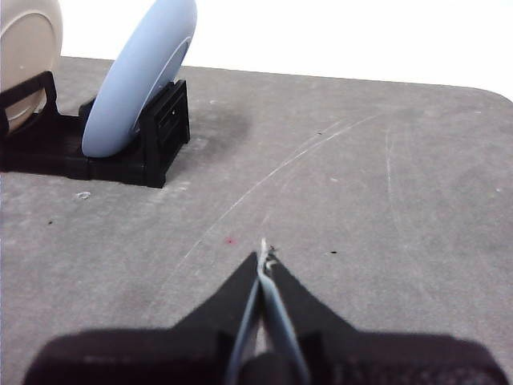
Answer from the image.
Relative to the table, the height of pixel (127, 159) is 2.4cm.
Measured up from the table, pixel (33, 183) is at 0.0cm.
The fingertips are 11.6cm off the table.
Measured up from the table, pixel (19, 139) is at 2.1cm.
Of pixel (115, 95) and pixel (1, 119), pixel (1, 119) is lower.
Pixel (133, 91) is 10.8cm above the table.
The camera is 21.2cm above the table.
